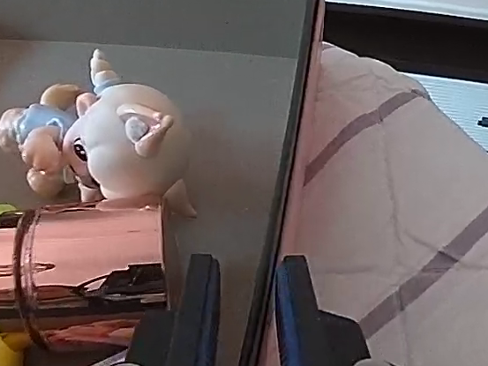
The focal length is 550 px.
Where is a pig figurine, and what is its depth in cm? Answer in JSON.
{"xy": [128, 141], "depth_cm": 16.1}
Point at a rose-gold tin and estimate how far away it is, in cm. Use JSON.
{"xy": [74, 276], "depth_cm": 13.9}
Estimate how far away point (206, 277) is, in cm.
10.3
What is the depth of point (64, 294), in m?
0.138
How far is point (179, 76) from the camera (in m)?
0.261
